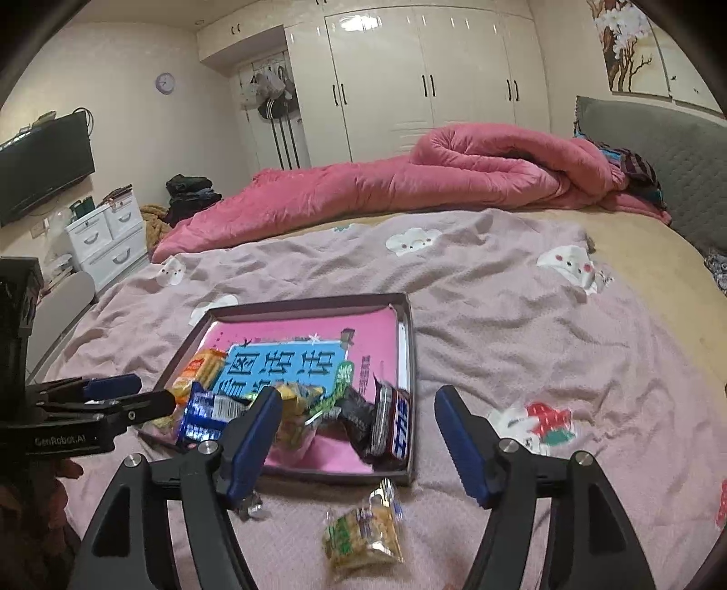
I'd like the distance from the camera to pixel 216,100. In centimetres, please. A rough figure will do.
Its depth is about 208 cm.

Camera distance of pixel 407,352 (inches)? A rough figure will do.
Pixel 407,352 sits about 11 in away.

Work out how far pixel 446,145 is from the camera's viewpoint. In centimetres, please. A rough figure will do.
81 cm.

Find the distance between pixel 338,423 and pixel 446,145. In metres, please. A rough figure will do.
Estimated: 0.96 m.

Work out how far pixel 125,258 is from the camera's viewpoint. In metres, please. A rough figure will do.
The camera is 1.14 m from pixel 125,258.

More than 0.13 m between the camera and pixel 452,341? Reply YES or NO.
YES

